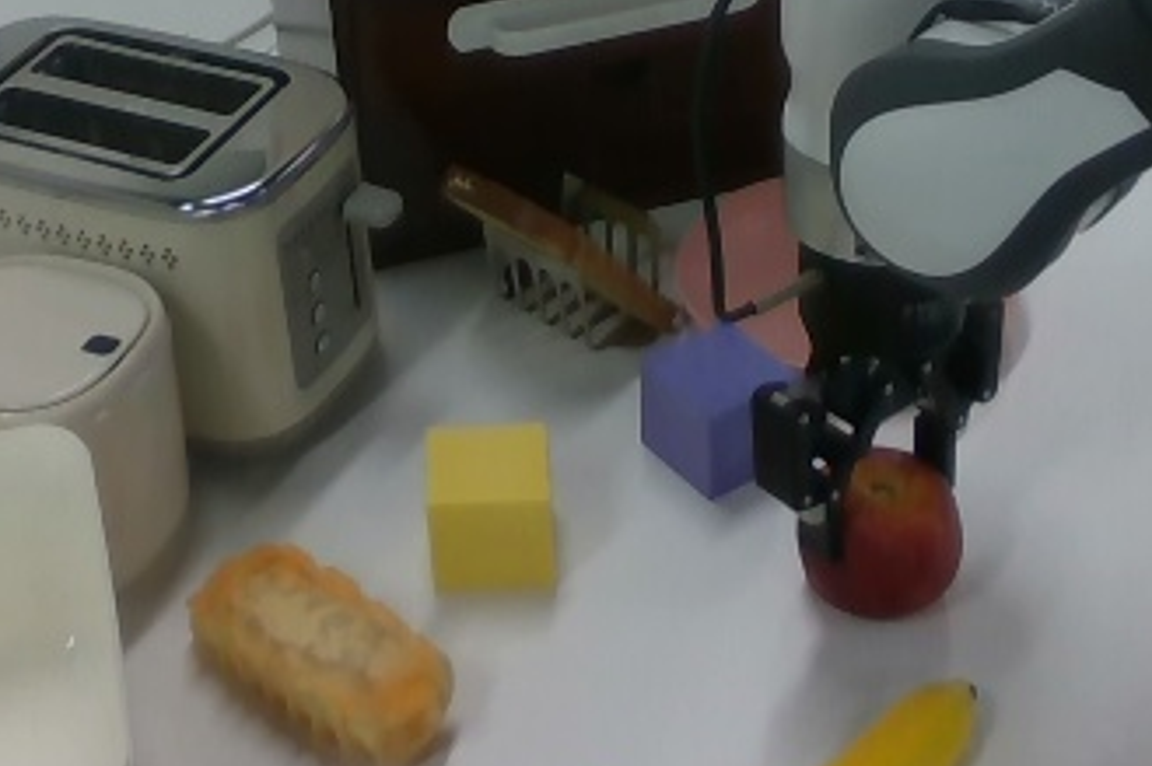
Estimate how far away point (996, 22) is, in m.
0.793
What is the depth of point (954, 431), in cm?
103.8
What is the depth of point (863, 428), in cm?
98.1
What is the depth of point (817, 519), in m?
1.004
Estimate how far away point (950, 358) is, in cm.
104.7
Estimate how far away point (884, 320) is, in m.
0.943
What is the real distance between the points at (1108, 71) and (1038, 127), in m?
0.034
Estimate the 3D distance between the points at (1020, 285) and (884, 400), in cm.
20.9
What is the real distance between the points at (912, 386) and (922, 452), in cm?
7.3
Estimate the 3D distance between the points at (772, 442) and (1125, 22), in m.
0.330
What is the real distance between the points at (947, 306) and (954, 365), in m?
0.113
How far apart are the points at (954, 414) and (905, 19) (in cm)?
25.7
